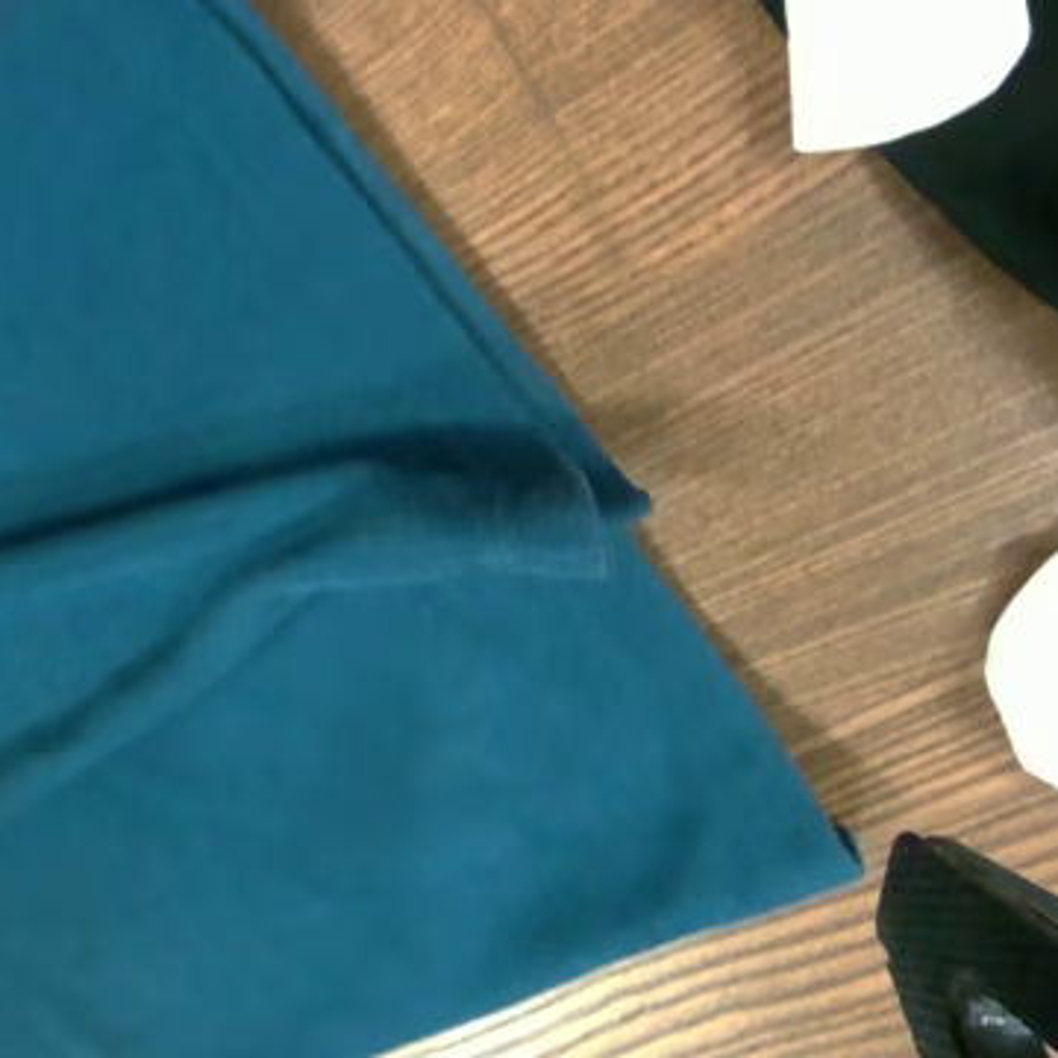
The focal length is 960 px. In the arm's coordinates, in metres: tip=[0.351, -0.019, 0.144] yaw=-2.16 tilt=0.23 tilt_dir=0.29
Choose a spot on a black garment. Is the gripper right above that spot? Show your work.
Black garment: pixel (994, 163)
Spot straight below the gripper: (563, 497)
Error right in the image ≈ 0.086 m
Error up in the image ≈ 0.078 m
Image right, in the arm's axes = (cos(yaw), sin(yaw)) = (cos(-2.16), sin(-2.16)) = (-0.556, -0.831)
Image up, in the arm's axes = (-sin(yaw), cos(yaw)) = (0.831, -0.556)
Move = error right * image right + error up * image up = 0.086 * (-0.556, -0.831) + 0.078 * (0.831, -0.556) = (0.017, -0.115) m
Goal = tip + move = (0.351, -0.019) + (0.017, -0.115) = (0.368, -0.134) m
Distance to move = sqrt(0.017^2 + (-0.115)^2) = 0.116 m
Lined up (within 0.02 m)? 0.116 >= 0.02, so no
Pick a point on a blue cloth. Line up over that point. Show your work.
Blue cloth: pixel (86, 542)
Spot straight below the gripper: (563, 497)
Error right in the image ≈ -0.134 m
Error up in the image ≈ -0.020 m
Image right, in the arm's axes = (cos(yaw), sin(yaw)) = (cos(-2.16), sin(-2.16)) = (-0.556, -0.831)
Image up, in the arm's axes = (-sin(yaw), cos(yaw)) = (0.831, -0.556)
Move = error right * image right + error up * image up = -0.134 * (-0.556, -0.831) + (-0.020) * (0.831, -0.556) = (0.058, 0.122) m
Goal = tip + move = (0.351, -0.019) + (0.058, 0.122) = (0.409, 0.103) m
Distance to move = sqrt(0.058^2 + 0.122^2) = 0.135 m
Lined up already (within 0.02 m)? 0.135 >= 0.02, so no
